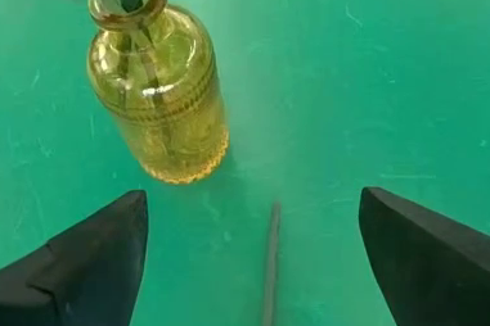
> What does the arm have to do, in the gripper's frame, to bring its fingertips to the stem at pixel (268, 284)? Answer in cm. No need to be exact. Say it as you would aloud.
two centimetres to the right, ten centimetres down and nine centimetres forward
